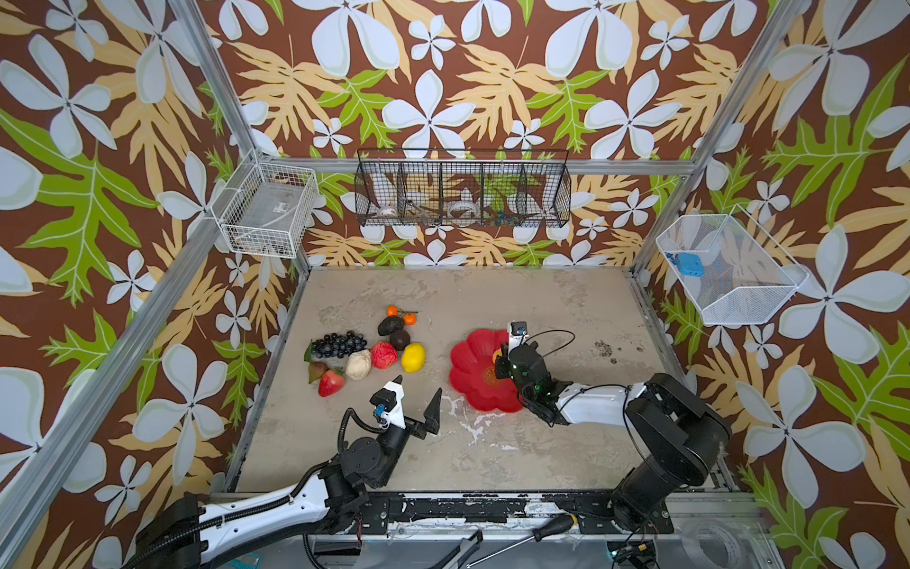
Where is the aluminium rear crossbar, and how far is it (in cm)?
(288, 164), 92.8 cm
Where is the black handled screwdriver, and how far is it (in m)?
(557, 525), 0.726 m
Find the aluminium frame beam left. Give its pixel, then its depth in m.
(172, 290), 0.624 m
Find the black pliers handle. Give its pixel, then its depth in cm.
(472, 543), 72.1 cm
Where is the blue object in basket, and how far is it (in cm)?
(688, 264), 87.4 cm
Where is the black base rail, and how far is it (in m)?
(590, 511), 0.759 m
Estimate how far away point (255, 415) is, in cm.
94.1
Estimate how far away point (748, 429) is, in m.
0.79
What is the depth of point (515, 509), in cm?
76.6
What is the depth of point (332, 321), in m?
1.08
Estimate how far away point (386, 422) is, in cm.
62.8
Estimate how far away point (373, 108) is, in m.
0.84
